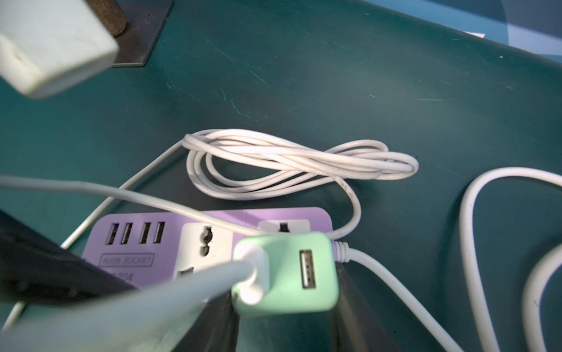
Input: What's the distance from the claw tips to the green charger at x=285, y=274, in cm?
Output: Looks like 2.2 cm.
